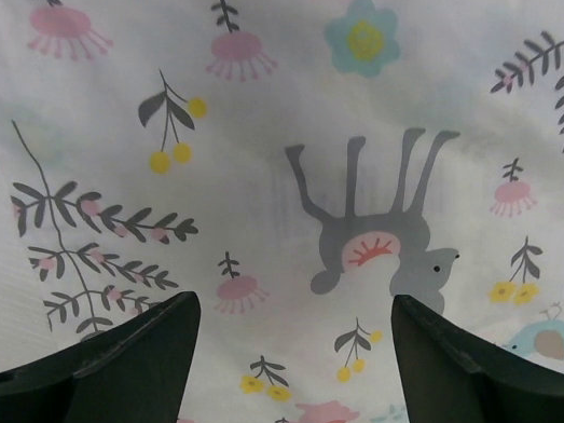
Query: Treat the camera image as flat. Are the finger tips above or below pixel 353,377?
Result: Above.
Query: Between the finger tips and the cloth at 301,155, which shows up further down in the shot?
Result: The finger tips.
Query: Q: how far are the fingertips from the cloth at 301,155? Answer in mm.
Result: 61 mm.
